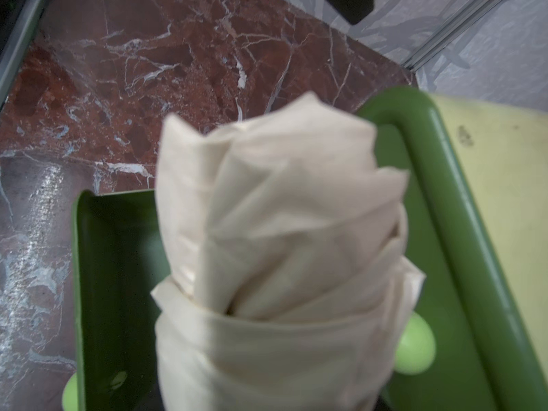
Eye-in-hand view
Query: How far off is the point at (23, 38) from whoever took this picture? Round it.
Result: That's 0.23 meters.
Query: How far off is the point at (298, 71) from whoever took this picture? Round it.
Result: That's 0.42 meters.
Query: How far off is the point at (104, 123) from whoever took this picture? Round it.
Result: That's 0.24 meters.
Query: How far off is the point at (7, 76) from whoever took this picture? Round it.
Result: That's 0.21 meters.
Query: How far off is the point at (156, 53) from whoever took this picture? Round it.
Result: That's 0.30 meters.
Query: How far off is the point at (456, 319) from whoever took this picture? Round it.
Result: That's 0.09 meters.
